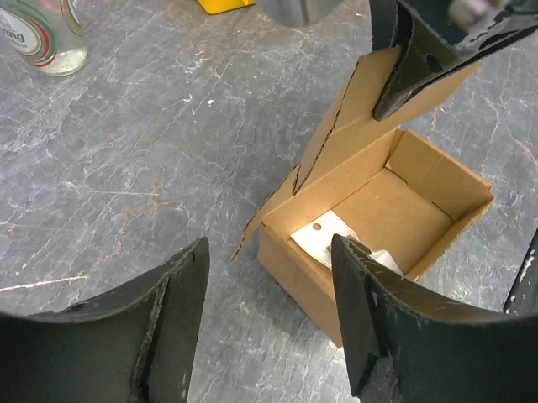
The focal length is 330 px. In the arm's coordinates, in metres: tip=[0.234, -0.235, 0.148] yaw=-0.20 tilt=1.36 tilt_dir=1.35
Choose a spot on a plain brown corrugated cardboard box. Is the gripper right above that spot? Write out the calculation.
Plain brown corrugated cardboard box: at (406, 196)
Where the gripper would land: (255, 305)
Offset right in the image ~ 0.148 m
Offset up in the image ~ 0.106 m
Image right, in the arm's axes = (cos(yaw), sin(yaw)) = (cos(-0.20), sin(-0.20)) = (0.980, -0.199)
Image up, in the arm's axes = (-sin(yaw), cos(yaw)) = (0.199, 0.980)
Move = offset right * image right + offset up * image up = 0.148 * (0.980, -0.199) + 0.106 * (0.199, 0.980) = (0.166, 0.074) m
Goal = tip + move = (0.234, -0.235) + (0.166, 0.074) = (0.400, -0.161) m
Distance to move = sqrt(0.166**2 + 0.074**2) = 0.182 m
Lined up (within 0.02 m)? 0.182 >= 0.02, so no
